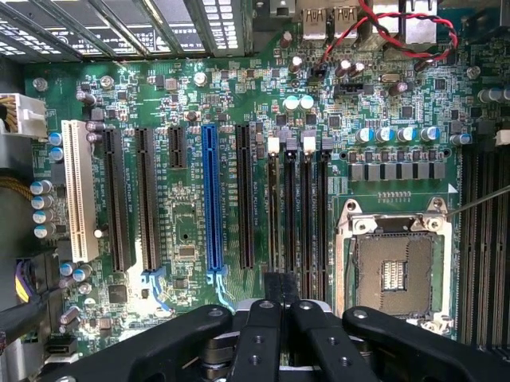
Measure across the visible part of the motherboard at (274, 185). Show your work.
Real size ≈ 27.2 cm
Edges: (37, 196), (461, 177)
Apparent size = sqrt((461 - 37)^2 + (196 - 177)^2) = 424 px
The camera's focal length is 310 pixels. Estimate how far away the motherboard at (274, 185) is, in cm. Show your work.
Depth = focal length * real size / apparent size = 310 * 27.2 / 424 = 19.9 cm
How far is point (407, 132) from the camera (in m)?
0.193
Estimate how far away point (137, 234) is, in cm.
20.5
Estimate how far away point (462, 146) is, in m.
0.200
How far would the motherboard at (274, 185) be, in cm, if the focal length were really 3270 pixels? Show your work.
Depth = focal length * real size / apparent size = 3270 * 27.2 / 424 = 209.8 cm
